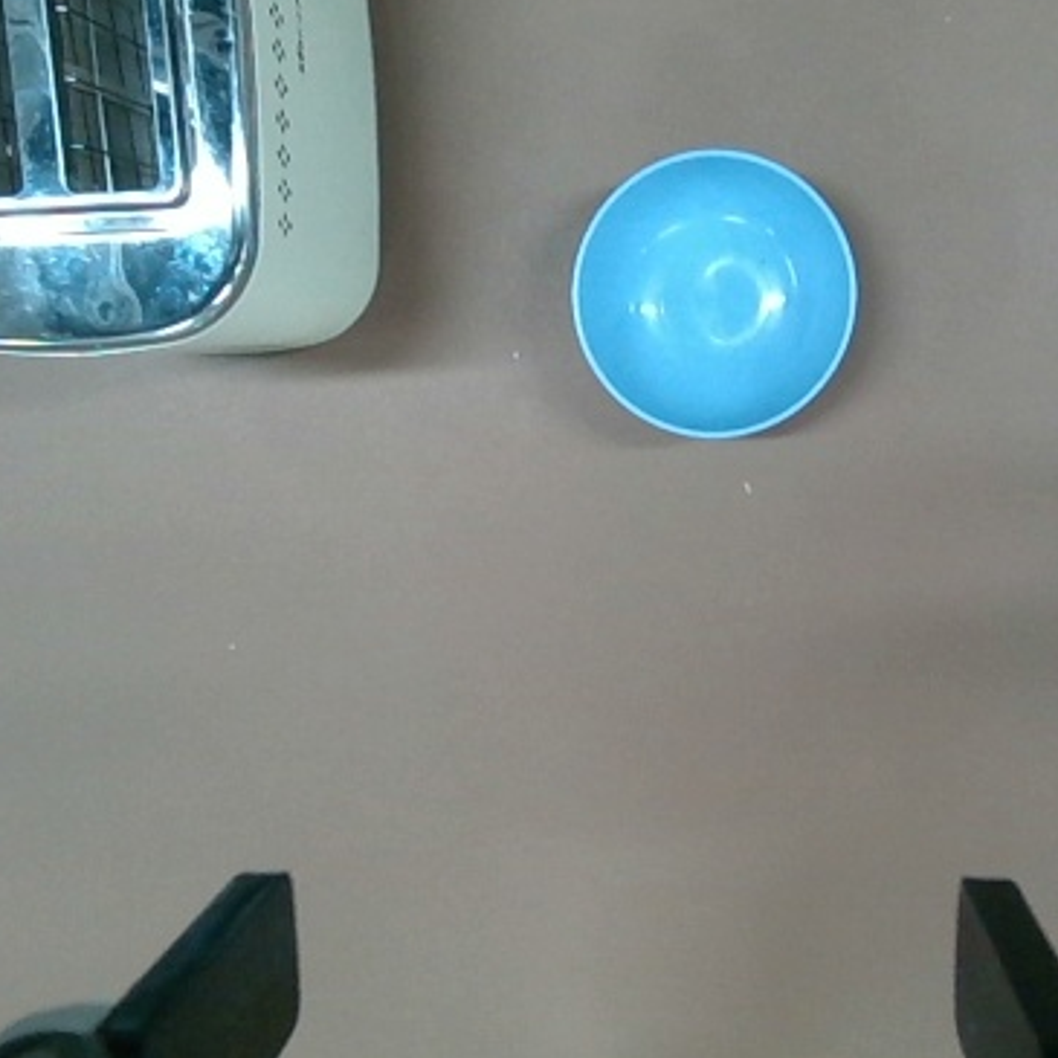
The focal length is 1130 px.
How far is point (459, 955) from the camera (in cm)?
64.3
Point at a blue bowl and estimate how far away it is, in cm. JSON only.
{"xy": [717, 265], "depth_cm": 56.3}
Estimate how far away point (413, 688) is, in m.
0.620
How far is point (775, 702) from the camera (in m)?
0.616
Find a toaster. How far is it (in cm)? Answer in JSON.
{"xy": [97, 24], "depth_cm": 43.2}
